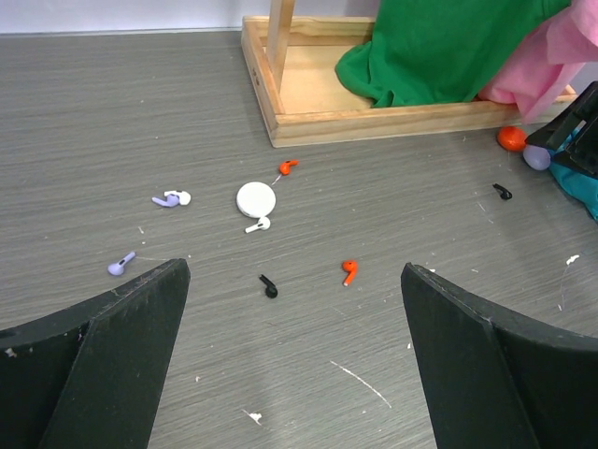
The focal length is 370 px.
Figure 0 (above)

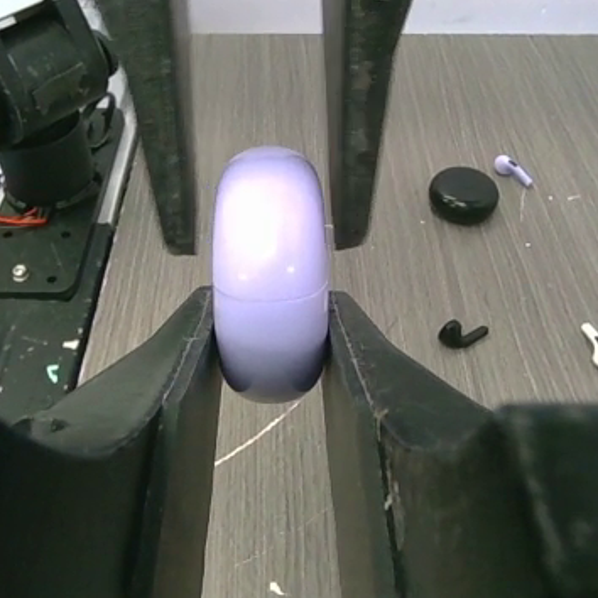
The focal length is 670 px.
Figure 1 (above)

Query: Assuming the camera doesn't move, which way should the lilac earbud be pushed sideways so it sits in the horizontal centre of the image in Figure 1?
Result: Left
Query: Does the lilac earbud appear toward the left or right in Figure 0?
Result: Left
